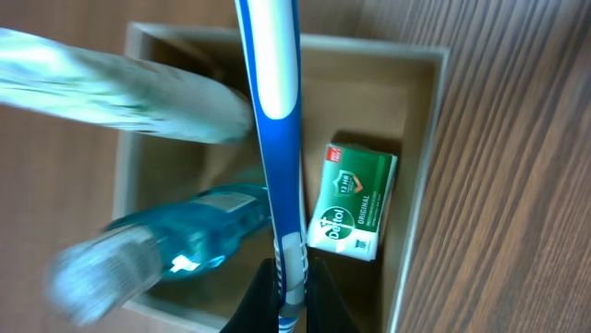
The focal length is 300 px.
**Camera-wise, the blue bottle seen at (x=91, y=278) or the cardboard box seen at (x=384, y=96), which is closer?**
That's the blue bottle.

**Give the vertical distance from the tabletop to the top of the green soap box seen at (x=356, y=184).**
It reaches 3.0 cm.

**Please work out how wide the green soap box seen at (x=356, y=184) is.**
5.1 cm, roughly.

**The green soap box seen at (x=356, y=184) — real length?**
Looks like 8.5 cm.

